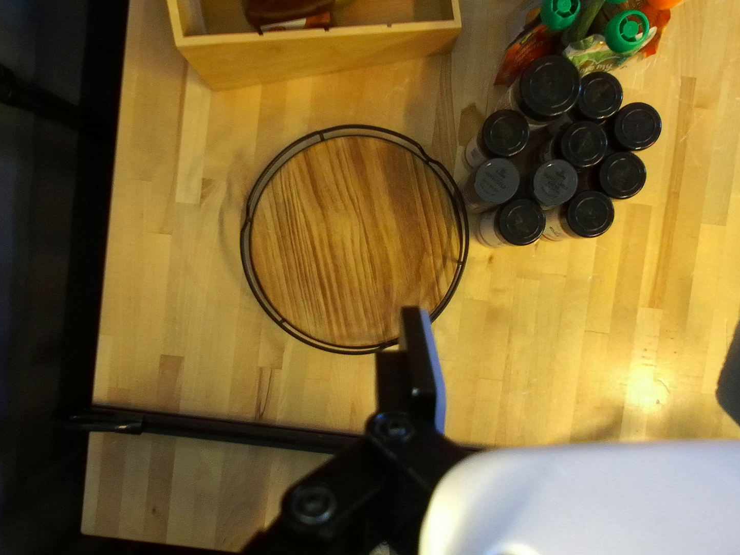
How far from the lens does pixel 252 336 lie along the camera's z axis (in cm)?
61.4

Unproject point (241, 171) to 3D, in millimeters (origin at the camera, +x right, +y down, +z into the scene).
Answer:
(-145, -120, 608)

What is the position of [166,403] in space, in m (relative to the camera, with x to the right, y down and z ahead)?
(-0.236, 0.146, 0.615)

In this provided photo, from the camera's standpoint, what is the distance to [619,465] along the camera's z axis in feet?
0.254

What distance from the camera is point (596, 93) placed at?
0.502 metres

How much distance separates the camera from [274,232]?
58.6cm

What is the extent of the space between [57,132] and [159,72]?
9.43 inches

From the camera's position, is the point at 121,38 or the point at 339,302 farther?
the point at 121,38

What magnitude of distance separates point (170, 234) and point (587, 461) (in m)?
0.596

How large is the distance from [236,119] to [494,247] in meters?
0.322

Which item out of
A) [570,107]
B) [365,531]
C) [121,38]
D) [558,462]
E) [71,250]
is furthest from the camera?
[71,250]

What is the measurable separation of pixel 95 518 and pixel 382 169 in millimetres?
523

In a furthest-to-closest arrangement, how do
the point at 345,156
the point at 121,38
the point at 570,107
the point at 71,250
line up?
the point at 71,250 > the point at 121,38 > the point at 345,156 > the point at 570,107

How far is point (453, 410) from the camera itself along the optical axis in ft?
2.031

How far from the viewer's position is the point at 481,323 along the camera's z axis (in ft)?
2.023

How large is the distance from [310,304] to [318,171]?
0.476 feet

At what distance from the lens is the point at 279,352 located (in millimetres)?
615

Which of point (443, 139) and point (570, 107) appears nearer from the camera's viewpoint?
point (570, 107)

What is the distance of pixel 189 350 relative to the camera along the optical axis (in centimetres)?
61.3

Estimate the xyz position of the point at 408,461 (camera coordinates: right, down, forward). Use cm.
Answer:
(0.7, 3.3, 9.7)

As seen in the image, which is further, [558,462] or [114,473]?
[114,473]

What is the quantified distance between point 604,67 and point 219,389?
523mm

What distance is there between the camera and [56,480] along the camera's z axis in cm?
77.6
